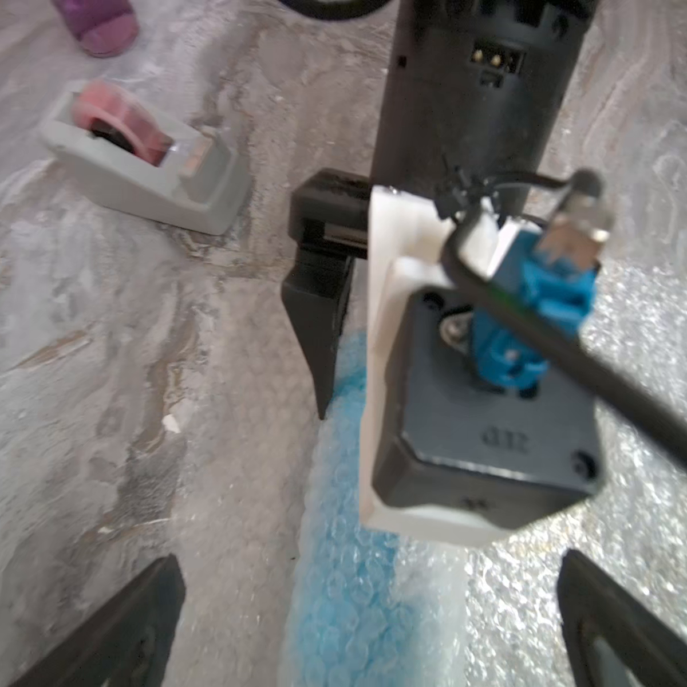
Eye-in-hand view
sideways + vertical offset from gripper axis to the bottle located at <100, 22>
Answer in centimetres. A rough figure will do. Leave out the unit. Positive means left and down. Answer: 21, -17
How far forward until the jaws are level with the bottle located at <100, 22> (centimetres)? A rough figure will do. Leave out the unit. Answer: 32
